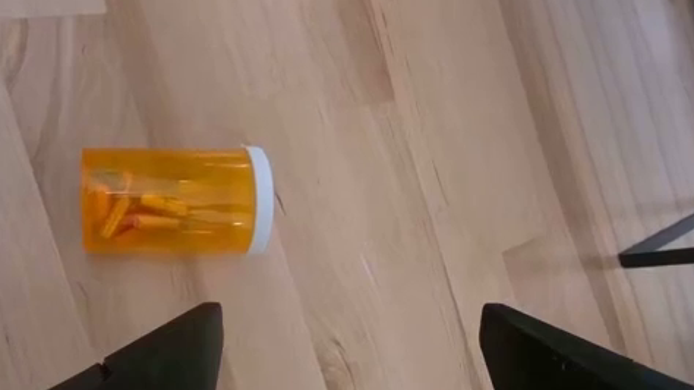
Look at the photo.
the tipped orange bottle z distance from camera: 0.18 m
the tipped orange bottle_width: 0.04 m
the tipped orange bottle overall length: 0.07 m
